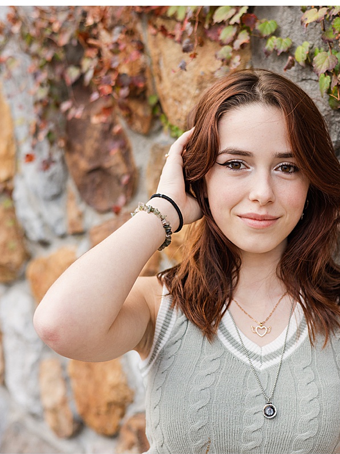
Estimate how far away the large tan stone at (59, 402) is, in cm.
229.1
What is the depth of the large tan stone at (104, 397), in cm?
211.7
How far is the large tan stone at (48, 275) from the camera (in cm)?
223.8
